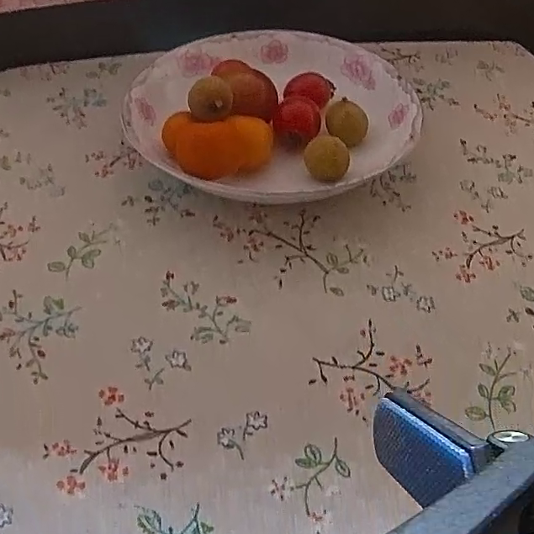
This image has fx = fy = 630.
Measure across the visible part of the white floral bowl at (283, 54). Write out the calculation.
True size: about 17.8 cm
Edge pixels: (122, 117), (421, 117)
Apparent size = 421 - 122 = 299 px
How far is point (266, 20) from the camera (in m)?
0.466
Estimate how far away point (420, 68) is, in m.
0.445
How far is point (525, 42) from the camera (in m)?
0.466
